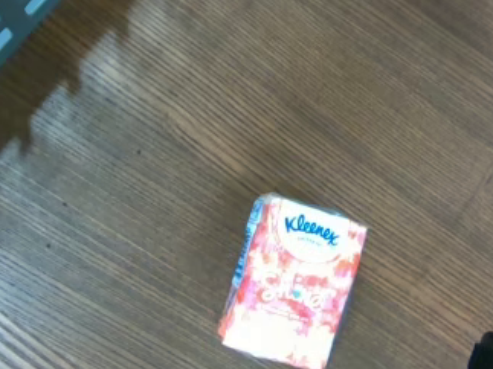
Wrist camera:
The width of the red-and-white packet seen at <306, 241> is 5.4cm.
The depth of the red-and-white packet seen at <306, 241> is 23.6cm.
